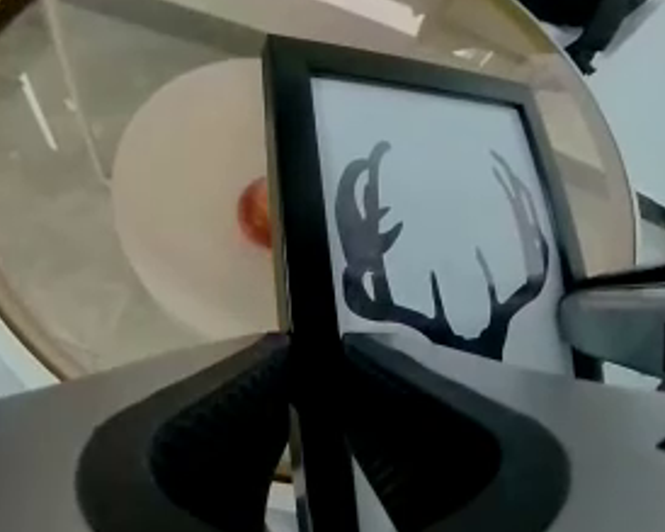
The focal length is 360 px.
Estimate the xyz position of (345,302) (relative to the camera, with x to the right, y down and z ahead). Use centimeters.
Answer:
(0.4, 1.2, 12.5)

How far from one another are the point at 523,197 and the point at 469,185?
0.030 metres

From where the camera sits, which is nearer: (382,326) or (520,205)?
(382,326)

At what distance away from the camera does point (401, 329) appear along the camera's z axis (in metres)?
0.132

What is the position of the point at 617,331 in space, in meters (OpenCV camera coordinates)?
(0.117, 0.034, 0.138)

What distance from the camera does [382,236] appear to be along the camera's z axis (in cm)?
13.1

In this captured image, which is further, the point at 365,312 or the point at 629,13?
the point at 629,13

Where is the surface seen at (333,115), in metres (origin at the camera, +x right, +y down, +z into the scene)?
(0.001, -0.054, 0.124)

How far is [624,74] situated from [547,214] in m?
0.817

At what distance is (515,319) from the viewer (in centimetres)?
14.9

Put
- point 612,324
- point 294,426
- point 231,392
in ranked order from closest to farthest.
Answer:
point 231,392
point 294,426
point 612,324

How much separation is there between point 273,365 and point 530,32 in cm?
50.3

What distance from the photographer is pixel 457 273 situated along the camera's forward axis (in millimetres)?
141

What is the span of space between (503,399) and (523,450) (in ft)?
0.052

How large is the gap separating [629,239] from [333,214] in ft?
0.989

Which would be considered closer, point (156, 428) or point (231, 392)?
point (156, 428)

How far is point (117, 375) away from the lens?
0.078 m

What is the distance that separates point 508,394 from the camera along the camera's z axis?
7.6 cm

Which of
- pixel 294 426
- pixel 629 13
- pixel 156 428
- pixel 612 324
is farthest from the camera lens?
pixel 629 13

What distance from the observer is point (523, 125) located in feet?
0.506

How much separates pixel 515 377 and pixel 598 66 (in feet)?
2.870

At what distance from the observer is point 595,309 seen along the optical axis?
0.141 meters

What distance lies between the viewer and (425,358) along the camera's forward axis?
0.094 metres
